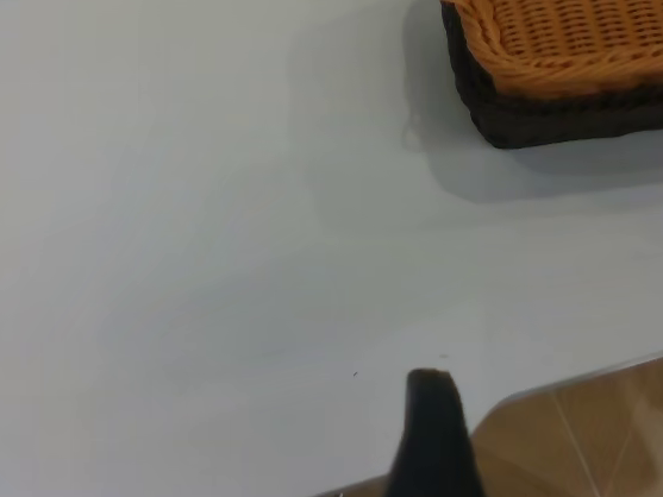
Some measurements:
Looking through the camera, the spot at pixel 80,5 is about 63.2 cm away.
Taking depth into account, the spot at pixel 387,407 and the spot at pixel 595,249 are 18.5 cm apart.
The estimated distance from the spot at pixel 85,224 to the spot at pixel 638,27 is 42.9 cm.
